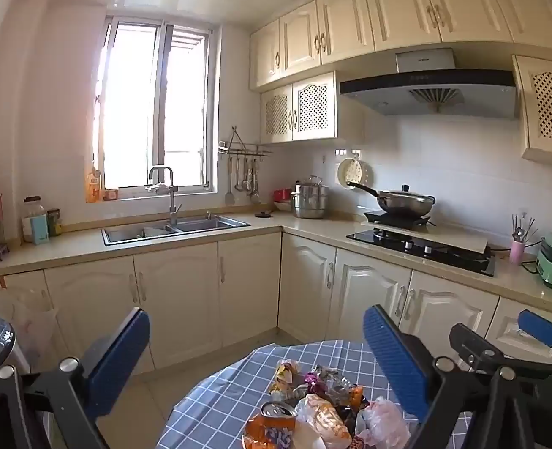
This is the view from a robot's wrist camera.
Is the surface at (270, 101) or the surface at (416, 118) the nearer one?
the surface at (416, 118)
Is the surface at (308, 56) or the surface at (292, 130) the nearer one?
the surface at (308, 56)
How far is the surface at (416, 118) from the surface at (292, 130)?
2.9 feet
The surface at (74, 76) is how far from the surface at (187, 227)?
4.2 feet
